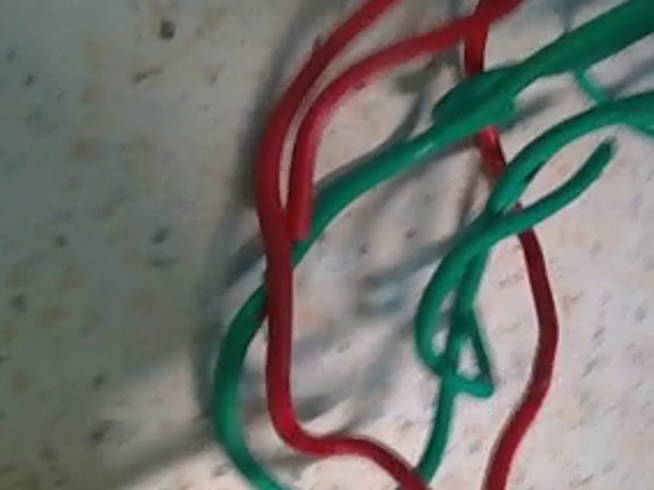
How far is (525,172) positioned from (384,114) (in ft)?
0.10

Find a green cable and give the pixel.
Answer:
(229,389)

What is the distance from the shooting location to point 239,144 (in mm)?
105

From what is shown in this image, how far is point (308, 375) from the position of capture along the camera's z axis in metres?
0.12

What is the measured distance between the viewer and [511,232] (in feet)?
0.45

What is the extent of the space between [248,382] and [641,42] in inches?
4.09

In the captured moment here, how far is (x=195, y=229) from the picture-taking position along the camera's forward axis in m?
0.10

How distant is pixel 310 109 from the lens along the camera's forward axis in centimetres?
10.5

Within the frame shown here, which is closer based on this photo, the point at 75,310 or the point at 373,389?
the point at 75,310

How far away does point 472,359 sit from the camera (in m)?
0.15

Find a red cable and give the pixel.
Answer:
(276,218)

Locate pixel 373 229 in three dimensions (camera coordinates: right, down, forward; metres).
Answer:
(0.007, -0.002, 0.124)

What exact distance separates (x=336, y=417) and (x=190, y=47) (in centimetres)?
5.7

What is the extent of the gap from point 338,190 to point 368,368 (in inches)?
1.15

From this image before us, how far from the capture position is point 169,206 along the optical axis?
100 mm

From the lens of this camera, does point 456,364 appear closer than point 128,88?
No

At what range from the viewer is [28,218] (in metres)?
0.09

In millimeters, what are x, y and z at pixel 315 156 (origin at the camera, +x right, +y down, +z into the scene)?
(-1, -11, 109)

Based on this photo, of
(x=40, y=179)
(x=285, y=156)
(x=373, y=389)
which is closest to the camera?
(x=40, y=179)
